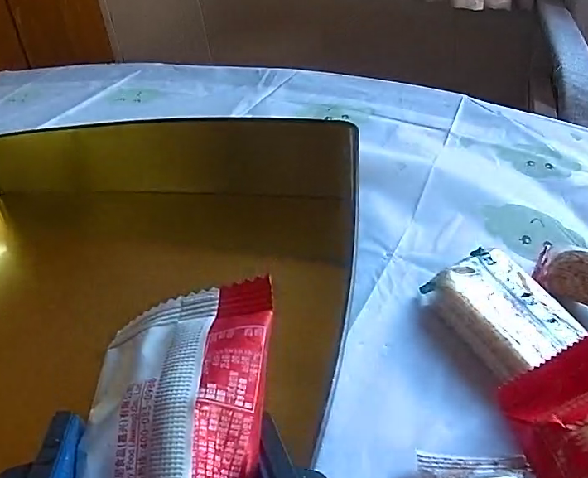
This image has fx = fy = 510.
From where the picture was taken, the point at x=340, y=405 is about 7.8 inches away.
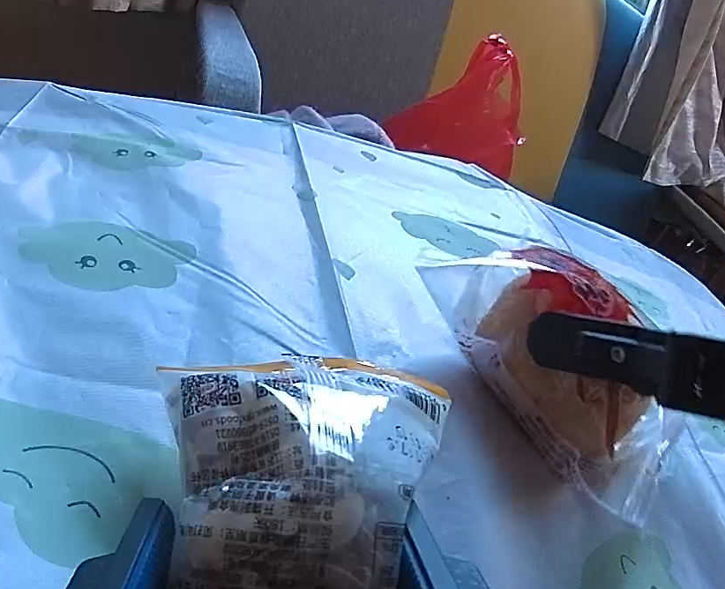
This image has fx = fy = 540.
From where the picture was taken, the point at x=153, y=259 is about 7.5 inches away.
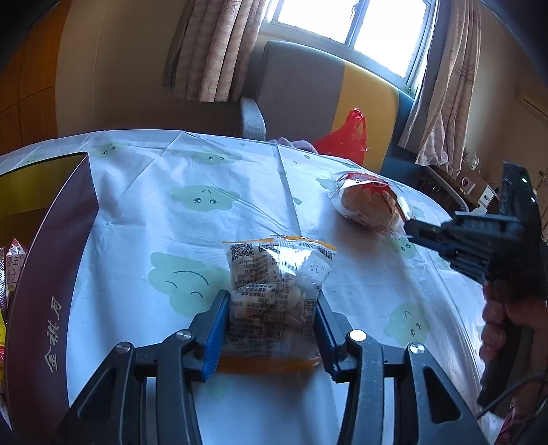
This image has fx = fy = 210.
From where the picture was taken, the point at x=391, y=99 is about 31.6 inches away.
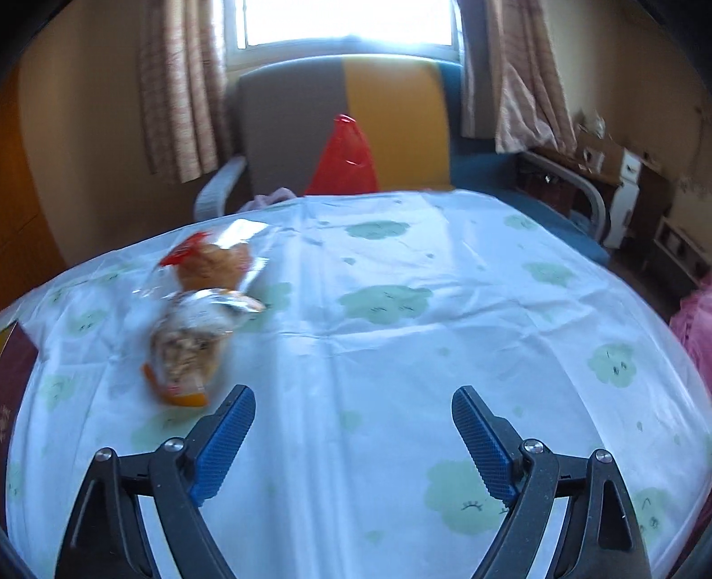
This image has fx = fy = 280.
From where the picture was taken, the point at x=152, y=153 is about 30.2 inches away.
